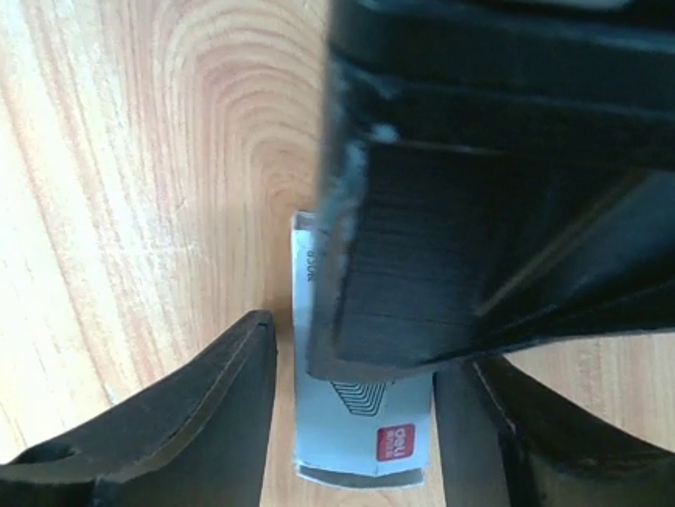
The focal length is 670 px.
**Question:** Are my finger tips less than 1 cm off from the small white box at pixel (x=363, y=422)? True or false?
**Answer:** False.

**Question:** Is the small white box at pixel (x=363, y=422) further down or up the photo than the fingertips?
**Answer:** Down.

